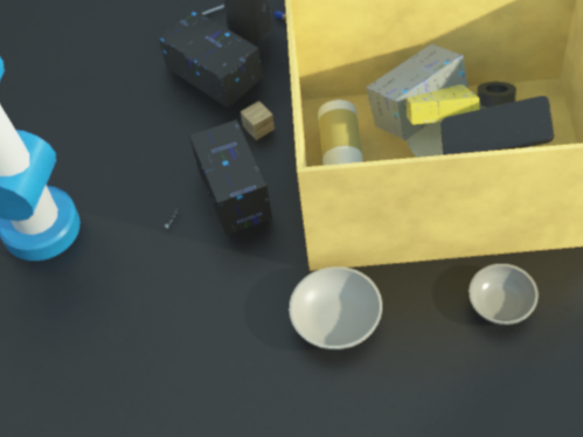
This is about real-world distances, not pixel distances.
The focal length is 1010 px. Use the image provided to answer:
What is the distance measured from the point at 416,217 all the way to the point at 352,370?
0.21 meters

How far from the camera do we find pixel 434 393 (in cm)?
123.2

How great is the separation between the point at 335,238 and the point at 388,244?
0.07m

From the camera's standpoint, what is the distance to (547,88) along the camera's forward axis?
148.4 cm

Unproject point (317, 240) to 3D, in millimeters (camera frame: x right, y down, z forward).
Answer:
(33, 27, 1283)

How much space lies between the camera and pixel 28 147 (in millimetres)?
1293

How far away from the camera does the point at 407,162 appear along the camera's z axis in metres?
1.16

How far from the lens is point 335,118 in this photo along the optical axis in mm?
1393

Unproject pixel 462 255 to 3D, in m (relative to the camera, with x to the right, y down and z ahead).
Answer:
(0.227, 0.049, 1.333)

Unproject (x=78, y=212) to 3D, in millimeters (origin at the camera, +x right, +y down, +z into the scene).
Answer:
(-294, -9, 1428)

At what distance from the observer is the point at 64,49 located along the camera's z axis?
1604mm

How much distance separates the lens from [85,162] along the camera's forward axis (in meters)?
1.48

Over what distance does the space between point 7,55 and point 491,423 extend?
934mm

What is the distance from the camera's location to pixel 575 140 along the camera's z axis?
56.12 inches

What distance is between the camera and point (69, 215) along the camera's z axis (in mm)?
1382
